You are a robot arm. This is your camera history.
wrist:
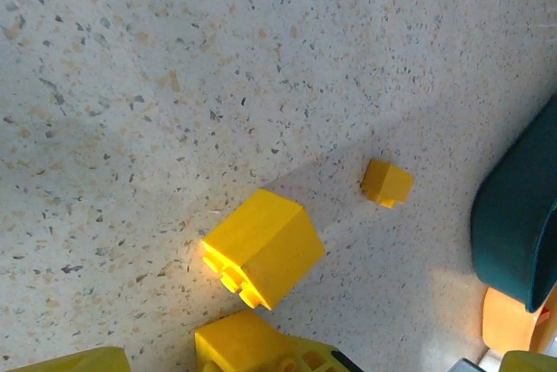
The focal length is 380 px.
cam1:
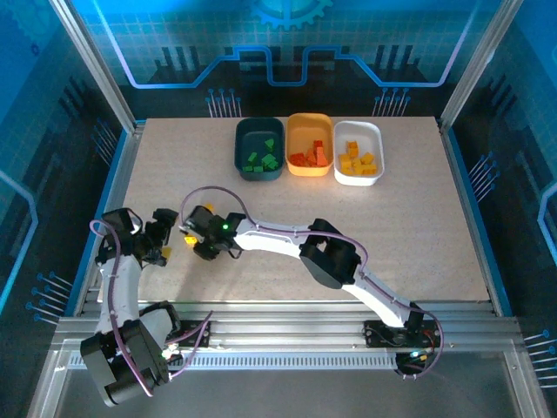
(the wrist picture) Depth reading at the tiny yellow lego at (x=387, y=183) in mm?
224 mm

